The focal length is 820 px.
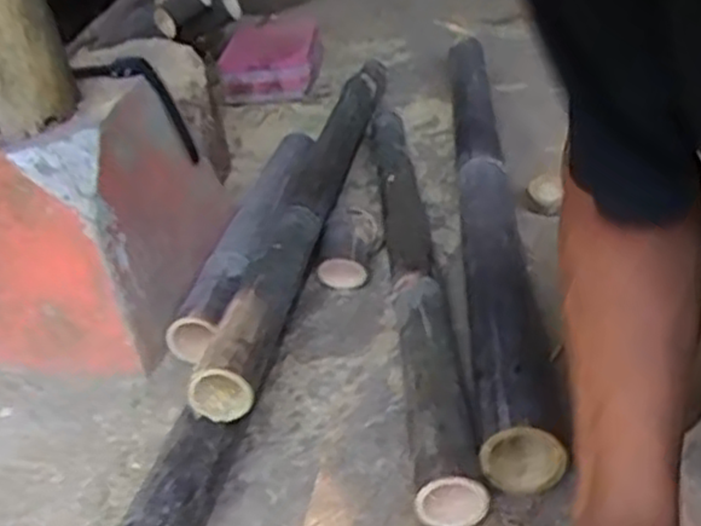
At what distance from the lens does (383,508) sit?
2.232 feet

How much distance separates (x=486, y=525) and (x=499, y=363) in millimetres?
136

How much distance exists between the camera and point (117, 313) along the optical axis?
0.843 m

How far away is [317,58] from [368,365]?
3.157 feet

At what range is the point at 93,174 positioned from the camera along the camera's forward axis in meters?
0.806

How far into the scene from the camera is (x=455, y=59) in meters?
1.510

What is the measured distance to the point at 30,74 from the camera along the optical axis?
773 mm

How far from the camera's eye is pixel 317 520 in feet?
2.230

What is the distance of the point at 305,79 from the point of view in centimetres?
159.1

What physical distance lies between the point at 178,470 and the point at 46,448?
0.680 feet

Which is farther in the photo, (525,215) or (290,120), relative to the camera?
(290,120)

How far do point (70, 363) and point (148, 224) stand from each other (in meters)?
0.172

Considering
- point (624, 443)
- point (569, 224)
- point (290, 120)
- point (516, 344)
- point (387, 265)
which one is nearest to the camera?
point (624, 443)

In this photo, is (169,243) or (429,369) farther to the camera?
(169,243)

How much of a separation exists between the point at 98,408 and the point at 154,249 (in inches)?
6.81

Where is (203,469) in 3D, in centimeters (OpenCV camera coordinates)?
(-11.8, 16.6, 65.8)

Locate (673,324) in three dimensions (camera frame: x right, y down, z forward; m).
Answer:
(0.163, 0.031, 0.415)

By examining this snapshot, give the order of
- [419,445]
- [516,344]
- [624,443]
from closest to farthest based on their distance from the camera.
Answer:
[624,443]
[419,445]
[516,344]

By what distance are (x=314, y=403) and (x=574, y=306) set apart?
0.421m

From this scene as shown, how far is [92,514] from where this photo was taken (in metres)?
0.720

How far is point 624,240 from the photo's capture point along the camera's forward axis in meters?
0.435

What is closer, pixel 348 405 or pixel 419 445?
pixel 419 445

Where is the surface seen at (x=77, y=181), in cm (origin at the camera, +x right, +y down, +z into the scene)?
(-26.2, -7.8, 78.4)
